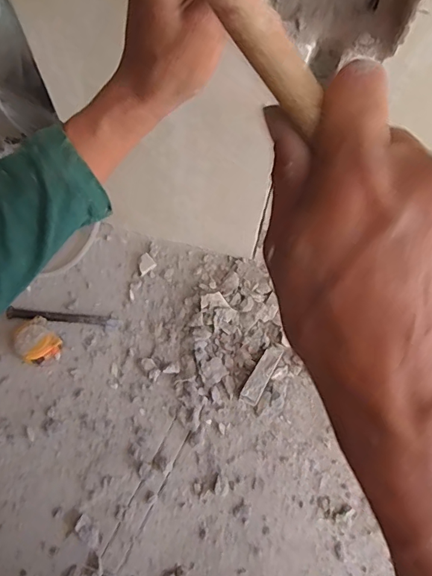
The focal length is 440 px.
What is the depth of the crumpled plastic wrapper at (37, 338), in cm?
66.6
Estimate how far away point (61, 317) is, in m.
0.685
